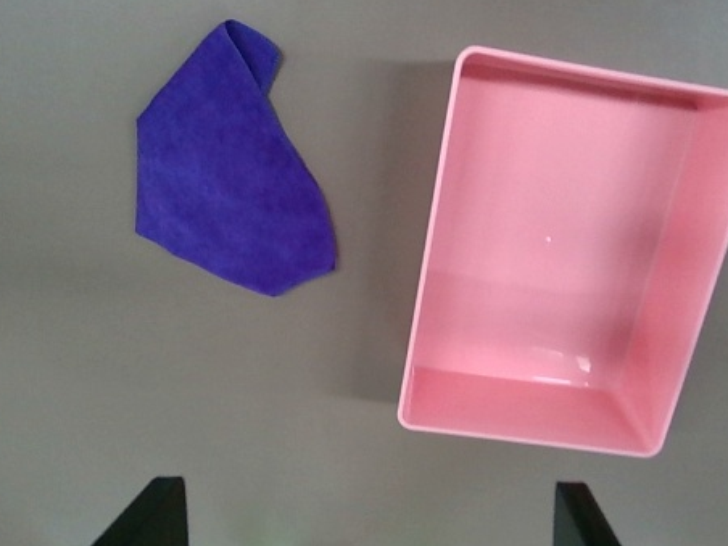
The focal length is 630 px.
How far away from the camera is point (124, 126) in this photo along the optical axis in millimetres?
574

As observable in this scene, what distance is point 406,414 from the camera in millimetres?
554

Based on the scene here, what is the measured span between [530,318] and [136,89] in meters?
0.422

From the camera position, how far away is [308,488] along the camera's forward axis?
2.285ft

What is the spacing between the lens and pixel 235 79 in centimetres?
54.8

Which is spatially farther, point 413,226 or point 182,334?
point 182,334

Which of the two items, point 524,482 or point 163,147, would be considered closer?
point 163,147

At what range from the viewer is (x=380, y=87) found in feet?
1.796

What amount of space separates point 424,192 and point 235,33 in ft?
0.700

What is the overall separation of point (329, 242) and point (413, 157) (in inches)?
4.44

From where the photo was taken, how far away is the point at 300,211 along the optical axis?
0.587m

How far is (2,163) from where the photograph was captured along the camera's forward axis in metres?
0.593

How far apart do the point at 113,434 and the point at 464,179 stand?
456 mm

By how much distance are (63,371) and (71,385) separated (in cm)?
1.8

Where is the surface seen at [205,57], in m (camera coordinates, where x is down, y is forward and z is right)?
(-0.185, 0.545, -0.135)

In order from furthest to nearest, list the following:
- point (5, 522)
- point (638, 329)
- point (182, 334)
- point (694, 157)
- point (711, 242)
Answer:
point (5, 522) > point (182, 334) > point (638, 329) > point (694, 157) > point (711, 242)

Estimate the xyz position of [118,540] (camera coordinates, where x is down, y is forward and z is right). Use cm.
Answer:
(5.2, 12.5, -4.7)

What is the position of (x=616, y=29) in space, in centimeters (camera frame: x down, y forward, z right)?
(-21.0, 51.6, 21.7)

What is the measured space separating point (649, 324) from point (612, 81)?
0.234 m

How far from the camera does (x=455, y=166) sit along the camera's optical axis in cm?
56.4

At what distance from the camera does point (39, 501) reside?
722 millimetres

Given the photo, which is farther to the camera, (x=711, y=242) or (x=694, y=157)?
(x=694, y=157)

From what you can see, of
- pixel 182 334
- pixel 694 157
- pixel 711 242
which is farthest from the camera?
pixel 182 334
